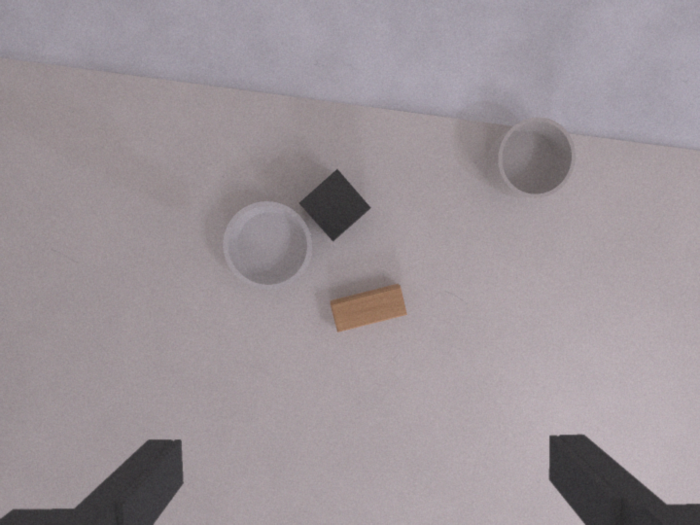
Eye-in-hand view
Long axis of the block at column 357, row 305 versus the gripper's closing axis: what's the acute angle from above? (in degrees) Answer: 12
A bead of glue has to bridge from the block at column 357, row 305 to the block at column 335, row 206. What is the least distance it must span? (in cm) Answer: 4
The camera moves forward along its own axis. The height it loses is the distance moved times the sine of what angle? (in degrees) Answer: 84
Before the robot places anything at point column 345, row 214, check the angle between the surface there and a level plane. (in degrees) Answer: 0
